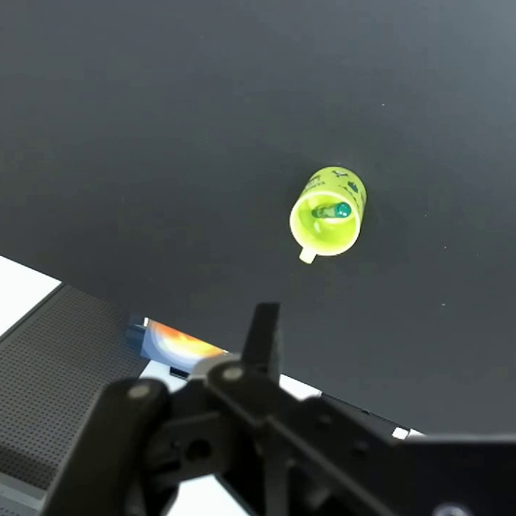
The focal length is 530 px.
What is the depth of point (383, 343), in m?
0.841
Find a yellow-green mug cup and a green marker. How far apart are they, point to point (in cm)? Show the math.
Yellow-green mug cup: pixel (326, 237), depth ≈ 68.1 cm
Green marker: pixel (332, 210), depth ≈ 63.0 cm
Gap across the image ≈ 3.1 cm
Depth gap = 68.1 - 63.0 = 5.1 cm
Straight-line distance = sqrt(gap across the image^2 + depth gap^2) = sqrt(3.1^2 + 5.1^2) = 6.0 cm
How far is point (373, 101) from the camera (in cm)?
65.5
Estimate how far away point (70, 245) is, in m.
0.836
